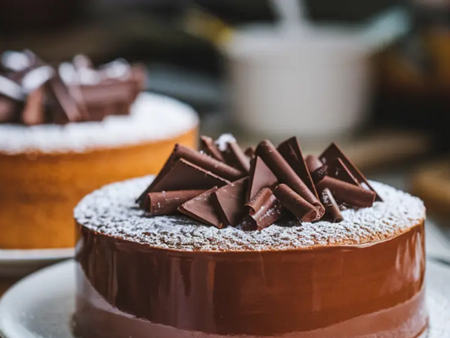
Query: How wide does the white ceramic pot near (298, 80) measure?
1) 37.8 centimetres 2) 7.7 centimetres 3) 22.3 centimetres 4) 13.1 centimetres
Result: 4
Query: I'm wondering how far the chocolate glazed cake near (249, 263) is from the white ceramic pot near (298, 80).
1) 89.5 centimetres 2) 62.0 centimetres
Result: 2
